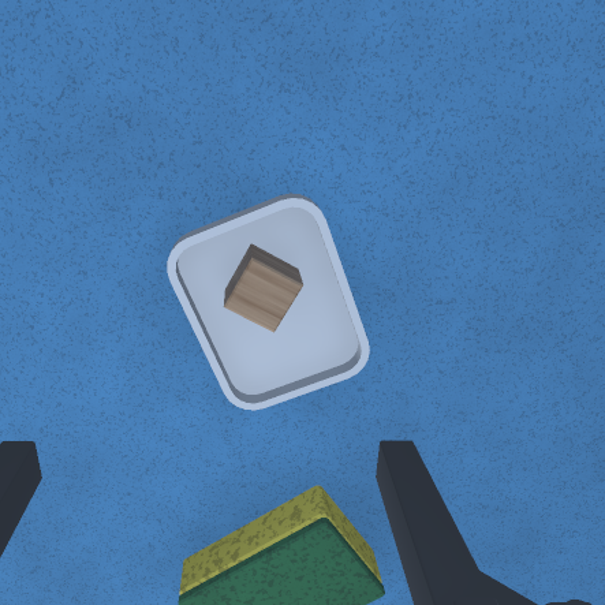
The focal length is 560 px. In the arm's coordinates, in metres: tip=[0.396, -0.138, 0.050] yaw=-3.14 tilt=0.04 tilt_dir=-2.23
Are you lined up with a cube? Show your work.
Cube: pixel (262, 288)
Spot straight below the gripper: (224, 276)
Error right in the picture ≈ 0.017 m
Error up in the picture ≈ 0.002 m
Picture right, in the arm's axes = (cos(yaw), sin(yaw)) = (cos(-3.14), sin(-3.14)) = (-1.000, -0.002)
Picture up, in the arm's axes = (-sin(yaw), cos(yaw)) = (0.002, -1.000)
Move = error right × picture right + error up × picture up = 0.017 × (-1.000, -0.002) + 0.002 × (0.002, -1.000) = (-0.017, -0.002) m
New position = tip + move = (0.396, -0.138) + (-0.017, -0.002) = (0.379, -0.140) m
Distance to move = √((-0.017)² + (-0.002)²) = 0.017 m
Lined up (within 0.02 m)? 0.017 < 0.02, so yes
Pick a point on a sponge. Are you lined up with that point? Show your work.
Sponge: pixel (280, 577)
Spot straight below the gripper: (224, 276)
Error right in the picture ≈ 0.027 m
Error up in the picture ≈ -0.153 m
Picture right, in the arm's axes = (cos(yaw), sin(yaw)) = (cos(-3.14), sin(-3.14)) = (-1.000, -0.002)
Picture up, in the arm's axes = (-sin(yaw), cos(yaw)) = (0.002, -1.000)
Move = error right × picture right + error up × picture up = 0.027 × (-1.000, -0.002) + (-0.153) × (0.002, -1.000) = (-0.027, 0.153) m
New position = tip + move = (0.396, -0.138) + (-0.027, 0.153) = (0.369, 0.015) m
Distance to move = √((-0.027)² + 0.153²) = 0.155 m
Lined up (within 0.02 m)? 0.155 ≥ 0.02, so no
